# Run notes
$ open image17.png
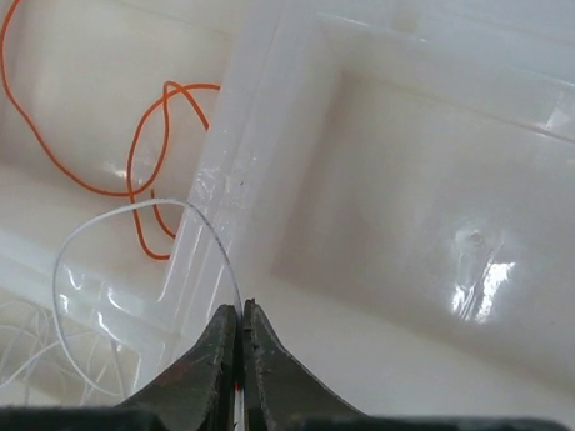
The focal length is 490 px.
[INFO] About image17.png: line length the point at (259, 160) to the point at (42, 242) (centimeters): 9
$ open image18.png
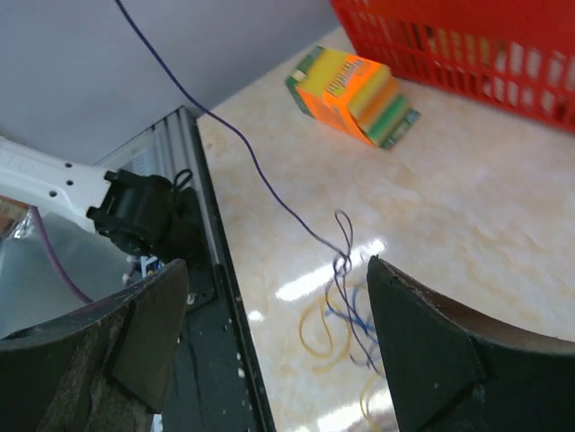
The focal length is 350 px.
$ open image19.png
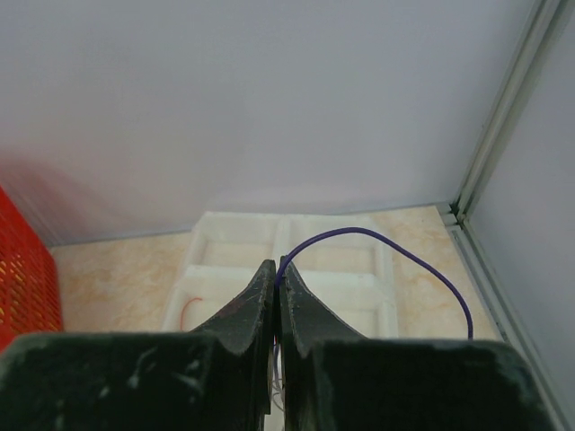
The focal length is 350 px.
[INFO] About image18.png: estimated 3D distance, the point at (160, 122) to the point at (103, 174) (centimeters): 32
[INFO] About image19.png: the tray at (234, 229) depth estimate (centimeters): 64
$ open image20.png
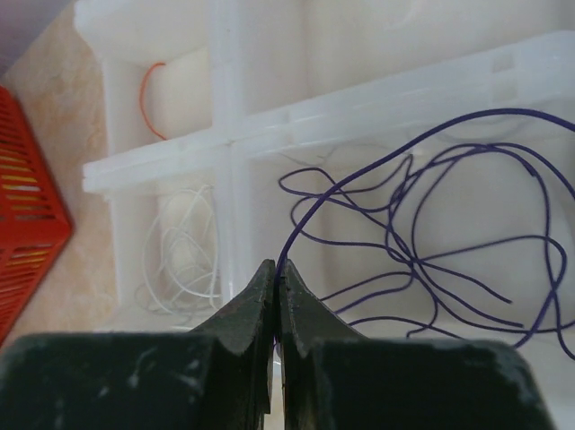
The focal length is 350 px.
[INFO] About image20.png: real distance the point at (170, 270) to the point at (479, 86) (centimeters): 28
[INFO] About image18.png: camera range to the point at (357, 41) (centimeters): 47
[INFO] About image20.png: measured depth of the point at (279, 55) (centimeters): 21
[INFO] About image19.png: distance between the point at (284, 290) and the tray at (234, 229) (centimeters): 54
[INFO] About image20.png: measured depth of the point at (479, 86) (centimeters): 12
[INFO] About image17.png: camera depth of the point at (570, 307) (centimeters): 21
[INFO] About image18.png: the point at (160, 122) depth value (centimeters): 68
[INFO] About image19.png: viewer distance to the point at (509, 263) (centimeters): 59
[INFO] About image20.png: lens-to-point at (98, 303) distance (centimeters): 39
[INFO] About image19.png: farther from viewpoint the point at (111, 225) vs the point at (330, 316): point at (111, 225)
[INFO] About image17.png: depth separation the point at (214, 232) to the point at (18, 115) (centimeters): 10
